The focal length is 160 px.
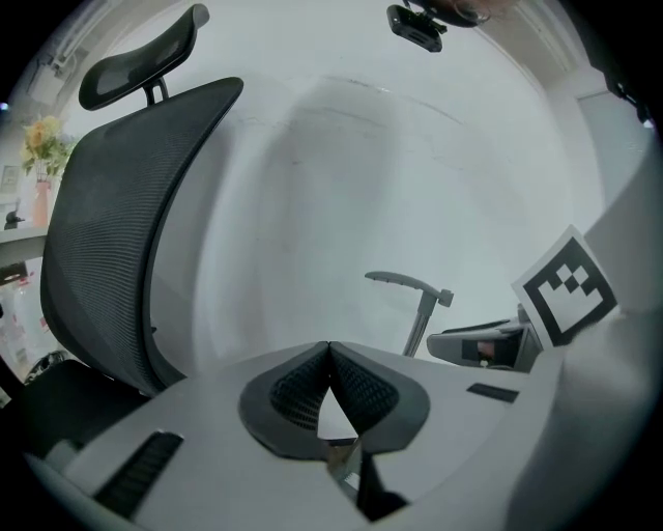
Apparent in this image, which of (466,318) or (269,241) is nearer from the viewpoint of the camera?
(269,241)

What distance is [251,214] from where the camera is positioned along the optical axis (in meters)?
0.238

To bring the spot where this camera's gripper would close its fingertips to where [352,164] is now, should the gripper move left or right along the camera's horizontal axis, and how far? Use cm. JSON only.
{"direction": "right", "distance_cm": 2.9}

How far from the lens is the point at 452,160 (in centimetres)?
24.7

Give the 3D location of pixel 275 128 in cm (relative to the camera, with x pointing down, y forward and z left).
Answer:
(-24.1, 21.2, 9.7)

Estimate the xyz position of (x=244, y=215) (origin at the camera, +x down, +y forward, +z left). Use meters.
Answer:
(-0.086, 0.237, 0.144)

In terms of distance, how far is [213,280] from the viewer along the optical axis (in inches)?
9.84

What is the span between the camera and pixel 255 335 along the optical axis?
27.5cm

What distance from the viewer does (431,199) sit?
0.259 meters

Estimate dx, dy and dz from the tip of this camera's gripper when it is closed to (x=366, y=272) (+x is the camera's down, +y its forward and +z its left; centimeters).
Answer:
(-4.2, 16.1, -5.4)

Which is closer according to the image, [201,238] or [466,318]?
[201,238]

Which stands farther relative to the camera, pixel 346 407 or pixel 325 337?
pixel 325 337

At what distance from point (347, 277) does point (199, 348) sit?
0.372m

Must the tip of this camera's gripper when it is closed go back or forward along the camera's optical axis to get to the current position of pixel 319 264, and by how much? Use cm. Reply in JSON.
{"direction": "forward", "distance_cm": 15.3}

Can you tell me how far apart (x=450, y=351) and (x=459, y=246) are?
24.7 centimetres

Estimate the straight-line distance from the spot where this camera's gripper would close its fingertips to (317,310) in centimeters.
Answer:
17.1

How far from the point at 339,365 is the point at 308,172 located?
0.265 meters

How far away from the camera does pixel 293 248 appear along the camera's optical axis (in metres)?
0.254

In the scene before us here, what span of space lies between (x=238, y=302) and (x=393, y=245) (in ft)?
0.986

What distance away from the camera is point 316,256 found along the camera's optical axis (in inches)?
10.22

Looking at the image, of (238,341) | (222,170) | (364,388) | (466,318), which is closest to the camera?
(364,388)

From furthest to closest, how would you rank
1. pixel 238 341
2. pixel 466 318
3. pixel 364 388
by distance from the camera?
1. pixel 466 318
2. pixel 238 341
3. pixel 364 388

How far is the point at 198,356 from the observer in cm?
27.3

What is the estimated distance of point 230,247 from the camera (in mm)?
244

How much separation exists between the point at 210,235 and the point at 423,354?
51.5 centimetres

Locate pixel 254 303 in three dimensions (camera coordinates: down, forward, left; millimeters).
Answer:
(68, 264, 139)

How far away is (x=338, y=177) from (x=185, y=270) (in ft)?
1.091
